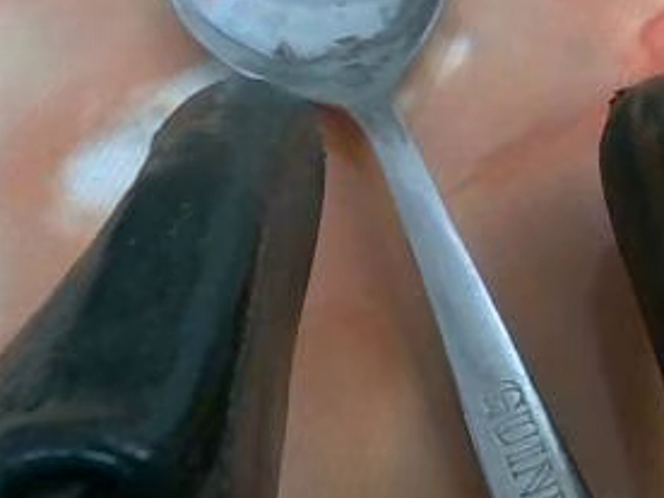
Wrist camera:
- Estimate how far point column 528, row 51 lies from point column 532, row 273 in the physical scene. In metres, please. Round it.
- 0.04 m
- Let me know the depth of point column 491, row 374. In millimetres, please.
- 100 mm
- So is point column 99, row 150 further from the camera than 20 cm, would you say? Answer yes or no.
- no
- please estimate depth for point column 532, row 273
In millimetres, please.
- 109 mm
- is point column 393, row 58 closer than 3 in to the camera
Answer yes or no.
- no
